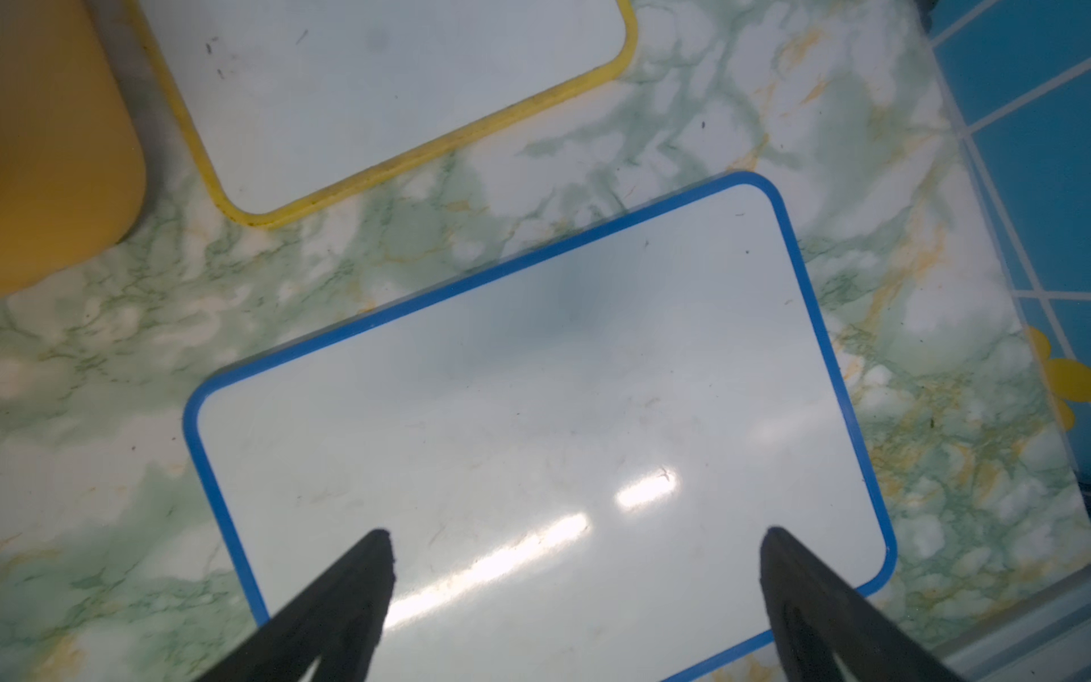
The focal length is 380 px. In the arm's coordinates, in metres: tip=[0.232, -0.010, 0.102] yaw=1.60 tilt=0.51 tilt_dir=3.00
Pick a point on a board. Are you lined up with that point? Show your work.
Board: pixel (577, 420)
Spot straight below the gripper: (546, 452)
Error right in the image: about 0.016 m
Error up in the image: about 0.016 m
Image right, in the arm's axes = (cos(yaw), sin(yaw)) = (cos(1.60), sin(1.60)) = (-0.029, 1.000)
Image up, in the arm's axes = (-sin(yaw), cos(yaw)) = (-1.000, -0.029)
Move = error right * image right + error up * image up = 0.016 * (-0.029, 1.000) + 0.016 * (-1.000, -0.029) = (-0.016, 0.016) m
New position = tip + move = (0.232, -0.010) + (-0.016, 0.016) = (0.216, 0.006) m
Distance to move = sqrt((-0.016)^2 + 0.016^2) = 0.023 m
Lined up (within 0.02 m)? 0.023 >= 0.02, so no
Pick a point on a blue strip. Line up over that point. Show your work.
Blue strip: pixel (740, 178)
Spot straight below the gripper: (546, 452)
Error right in the image: about 0.100 m
Error up in the image: about 0.130 m
Image right, in the arm's axes = (cos(yaw), sin(yaw)) = (cos(1.60), sin(1.60)) = (-0.029, 1.000)
Image up, in the arm's axes = (-sin(yaw), cos(yaw)) = (-1.000, -0.029)
Move = error right * image right + error up * image up = 0.100 * (-0.029, 1.000) + 0.130 * (-1.000, -0.029) = (-0.133, 0.096) m
New position = tip + move = (0.232, -0.010) + (-0.133, 0.096) = (0.099, 0.086) m
Distance to move = sqrt((-0.133)^2 + 0.096^2) = 0.164 m
Lined up before the move (within 0.02 m)? 0.164 >= 0.02, so no
